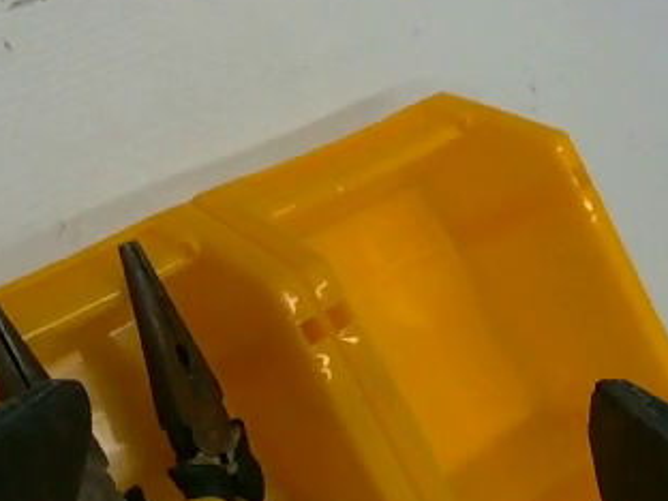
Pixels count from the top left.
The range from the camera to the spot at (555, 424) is 34.8cm.
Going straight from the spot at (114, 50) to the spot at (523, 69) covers 19.4cm.
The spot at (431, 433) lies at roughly 32.7cm from the camera.
